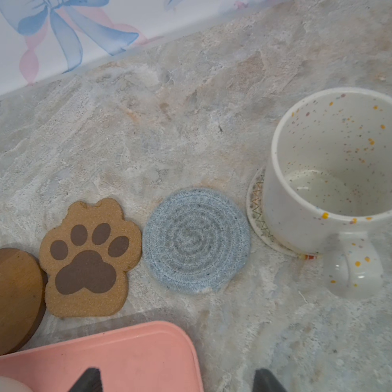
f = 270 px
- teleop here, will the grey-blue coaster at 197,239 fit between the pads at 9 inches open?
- yep
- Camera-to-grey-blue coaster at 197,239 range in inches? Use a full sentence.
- Relative to the camera, the grey-blue coaster at 197,239 sits at a depth of 10.5 inches.
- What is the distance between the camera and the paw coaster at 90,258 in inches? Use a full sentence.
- The paw coaster at 90,258 lies at roughly 11.1 inches from the camera.
